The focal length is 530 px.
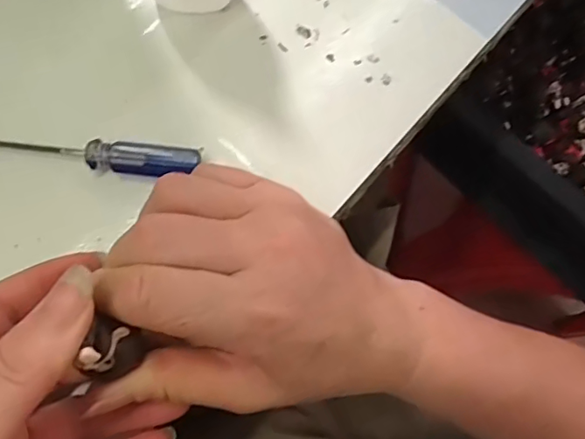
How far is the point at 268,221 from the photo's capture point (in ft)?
0.640

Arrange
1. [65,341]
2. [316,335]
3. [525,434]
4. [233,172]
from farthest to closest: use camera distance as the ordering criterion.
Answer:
[525,434] > [233,172] > [316,335] > [65,341]

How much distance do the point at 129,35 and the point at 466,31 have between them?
17.1cm

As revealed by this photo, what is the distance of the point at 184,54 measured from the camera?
258 millimetres

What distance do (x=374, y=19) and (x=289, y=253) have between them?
0.144 metres

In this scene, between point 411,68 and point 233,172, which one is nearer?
point 233,172

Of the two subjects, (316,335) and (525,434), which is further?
(525,434)

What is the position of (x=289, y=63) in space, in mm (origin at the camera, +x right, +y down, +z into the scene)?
(-2, -78, 261)

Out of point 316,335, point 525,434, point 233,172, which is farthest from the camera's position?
point 525,434

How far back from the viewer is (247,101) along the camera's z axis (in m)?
0.255

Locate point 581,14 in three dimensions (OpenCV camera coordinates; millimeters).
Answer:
(316, -225, 589)

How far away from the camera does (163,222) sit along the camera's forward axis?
18.4 centimetres

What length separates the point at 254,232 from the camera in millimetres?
189

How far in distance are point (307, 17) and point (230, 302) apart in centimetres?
16.1

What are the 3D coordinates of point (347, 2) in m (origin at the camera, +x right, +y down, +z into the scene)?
(0.028, -0.112, 0.269)

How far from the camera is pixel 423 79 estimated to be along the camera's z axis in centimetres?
26.4

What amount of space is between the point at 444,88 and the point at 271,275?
14.2cm

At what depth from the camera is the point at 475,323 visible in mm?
252

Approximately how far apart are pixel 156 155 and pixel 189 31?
0.071 m

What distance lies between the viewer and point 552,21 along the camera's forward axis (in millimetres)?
572

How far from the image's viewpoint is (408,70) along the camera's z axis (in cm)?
26.4

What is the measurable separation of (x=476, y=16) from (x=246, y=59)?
12.0 centimetres

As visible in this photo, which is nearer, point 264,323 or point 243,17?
point 264,323
